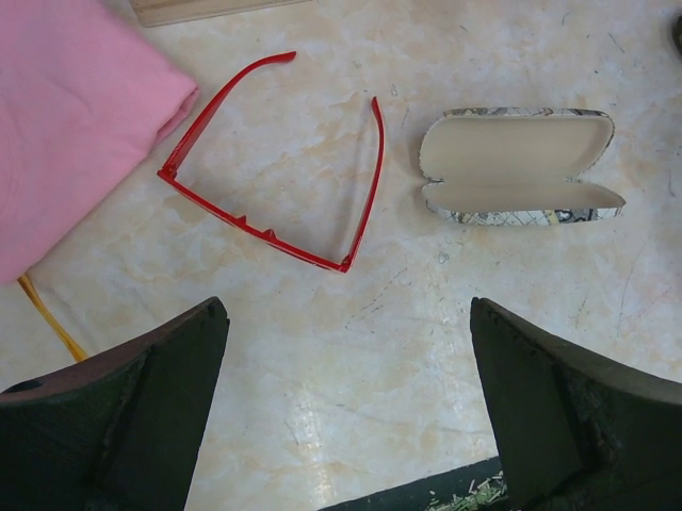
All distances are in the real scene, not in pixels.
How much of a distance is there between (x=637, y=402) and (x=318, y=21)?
1.194 feet

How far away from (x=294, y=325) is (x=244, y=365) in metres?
0.047

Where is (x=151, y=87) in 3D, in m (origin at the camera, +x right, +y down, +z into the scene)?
(-0.137, -0.119, 0.291)

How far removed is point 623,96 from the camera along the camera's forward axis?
38.4cm

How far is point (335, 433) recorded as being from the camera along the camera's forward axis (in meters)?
0.313

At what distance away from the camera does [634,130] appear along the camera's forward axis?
0.381 metres

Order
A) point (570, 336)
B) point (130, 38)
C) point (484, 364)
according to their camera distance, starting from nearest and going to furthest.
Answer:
point (484, 364), point (130, 38), point (570, 336)

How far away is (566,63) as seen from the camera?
378 mm

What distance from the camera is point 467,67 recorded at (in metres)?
0.362

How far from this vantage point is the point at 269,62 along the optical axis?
324 mm

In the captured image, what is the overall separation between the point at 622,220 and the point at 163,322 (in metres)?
0.395

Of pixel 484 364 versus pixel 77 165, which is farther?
pixel 77 165

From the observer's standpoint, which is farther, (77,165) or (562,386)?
(77,165)

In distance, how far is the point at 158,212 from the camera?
31.0 cm

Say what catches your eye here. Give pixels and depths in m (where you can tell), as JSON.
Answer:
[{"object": "open case", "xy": [519, 166], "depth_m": 0.348}, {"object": "sunglasses", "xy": [257, 228]}]

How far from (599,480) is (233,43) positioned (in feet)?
1.185

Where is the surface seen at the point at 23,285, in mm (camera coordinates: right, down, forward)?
(-221, 20, 282)

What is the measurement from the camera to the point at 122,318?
0.299 metres
